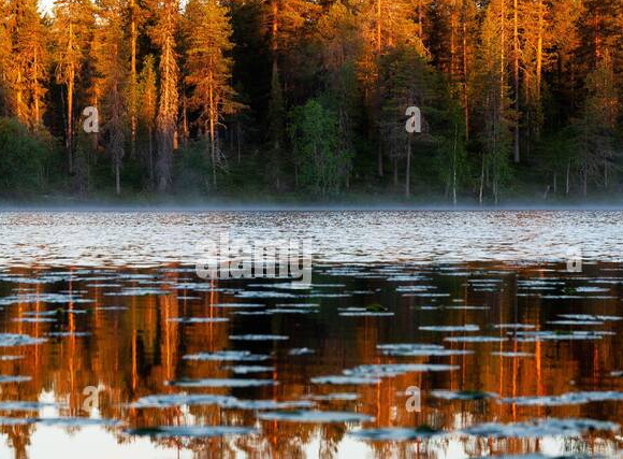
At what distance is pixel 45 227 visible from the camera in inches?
2421

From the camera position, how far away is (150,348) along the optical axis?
14660mm

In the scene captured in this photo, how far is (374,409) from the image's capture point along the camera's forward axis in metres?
10.7

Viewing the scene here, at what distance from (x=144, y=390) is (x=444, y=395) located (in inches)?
95.7

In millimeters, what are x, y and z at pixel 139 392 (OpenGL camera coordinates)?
(-1391, -1317, -11641)

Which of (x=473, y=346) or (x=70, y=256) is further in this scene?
(x=70, y=256)

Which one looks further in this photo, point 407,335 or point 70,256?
point 70,256

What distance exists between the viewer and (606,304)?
20450mm

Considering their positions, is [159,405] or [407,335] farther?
[407,335]

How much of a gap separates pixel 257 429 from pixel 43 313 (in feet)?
31.5

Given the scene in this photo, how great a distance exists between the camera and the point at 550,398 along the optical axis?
443 inches

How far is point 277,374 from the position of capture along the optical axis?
12588 millimetres

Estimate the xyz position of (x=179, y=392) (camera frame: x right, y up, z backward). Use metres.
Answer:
(-1.05, -1.30, -11.51)

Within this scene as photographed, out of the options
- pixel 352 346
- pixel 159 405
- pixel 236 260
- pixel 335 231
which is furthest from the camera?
pixel 335 231

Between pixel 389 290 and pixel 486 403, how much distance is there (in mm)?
12174

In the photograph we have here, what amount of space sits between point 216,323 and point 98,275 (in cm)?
1000

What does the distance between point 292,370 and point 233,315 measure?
5.99 metres

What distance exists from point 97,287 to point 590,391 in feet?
44.1

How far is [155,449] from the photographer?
359 inches

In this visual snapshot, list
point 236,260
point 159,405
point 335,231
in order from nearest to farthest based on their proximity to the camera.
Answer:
point 159,405 → point 236,260 → point 335,231

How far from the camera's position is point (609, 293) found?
22.7 m

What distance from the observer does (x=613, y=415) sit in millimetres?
10419

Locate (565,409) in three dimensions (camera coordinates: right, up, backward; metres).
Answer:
(1.86, -1.32, -10.68)
